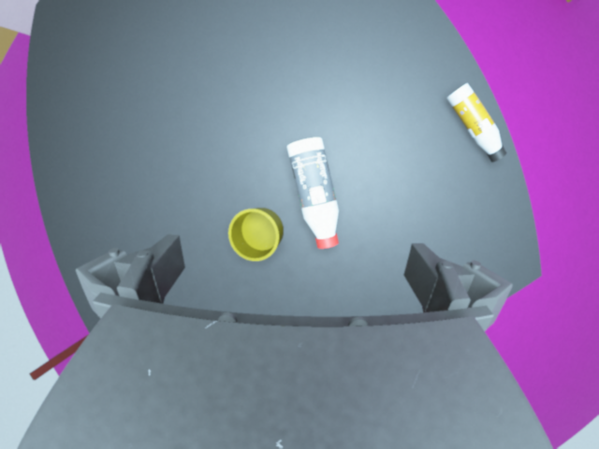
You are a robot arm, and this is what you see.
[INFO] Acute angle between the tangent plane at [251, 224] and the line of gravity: 90°
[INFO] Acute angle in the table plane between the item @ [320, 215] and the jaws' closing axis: 74°
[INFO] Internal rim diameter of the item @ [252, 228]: 6.5 cm
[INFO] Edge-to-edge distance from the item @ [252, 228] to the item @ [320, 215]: 3.6 cm
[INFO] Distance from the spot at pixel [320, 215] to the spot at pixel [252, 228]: 11.8 cm
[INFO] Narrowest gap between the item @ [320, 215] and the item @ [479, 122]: 19.8 cm
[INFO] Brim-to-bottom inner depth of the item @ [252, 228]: 3.9 cm
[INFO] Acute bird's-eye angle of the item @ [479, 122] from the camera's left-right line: 53°
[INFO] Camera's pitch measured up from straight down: 12°
